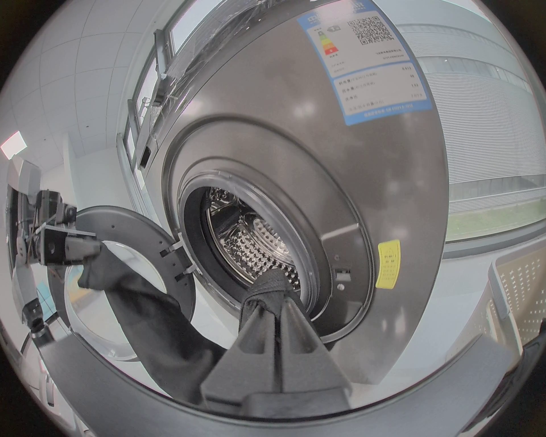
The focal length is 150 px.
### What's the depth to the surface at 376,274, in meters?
0.121 meters

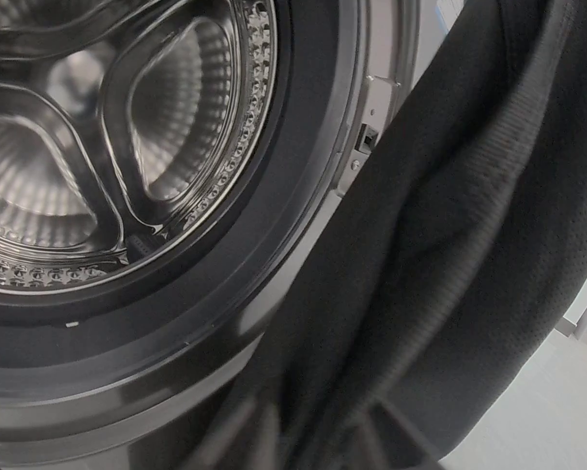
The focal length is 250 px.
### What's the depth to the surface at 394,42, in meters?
0.159 meters

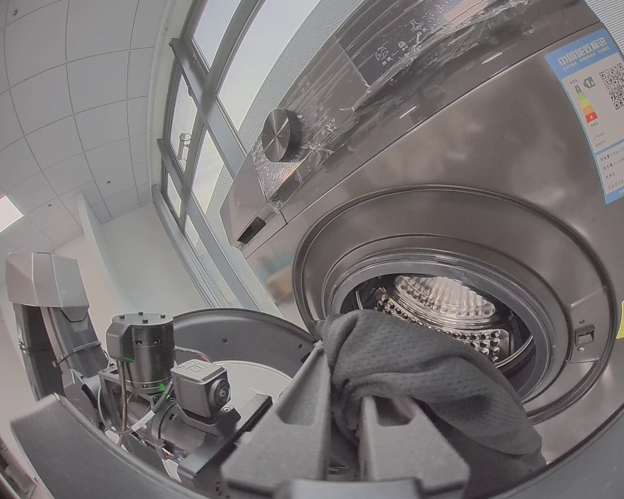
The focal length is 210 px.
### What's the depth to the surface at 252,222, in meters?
0.340 meters

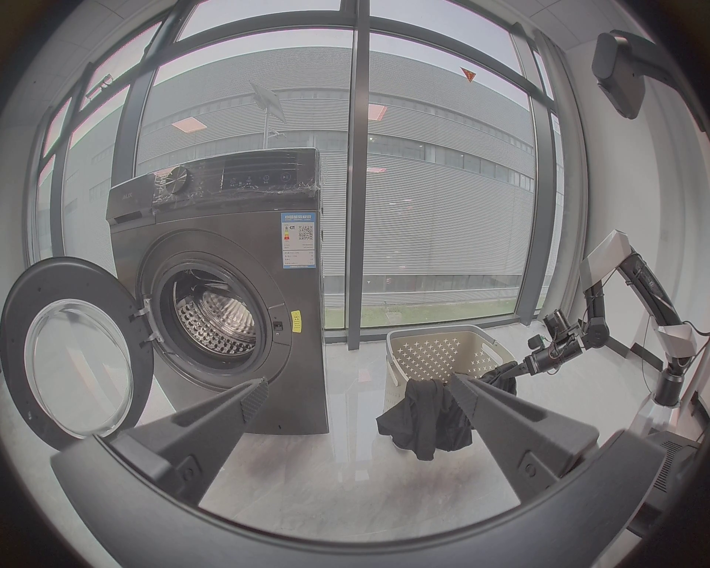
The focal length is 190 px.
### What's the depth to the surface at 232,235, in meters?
0.342 meters

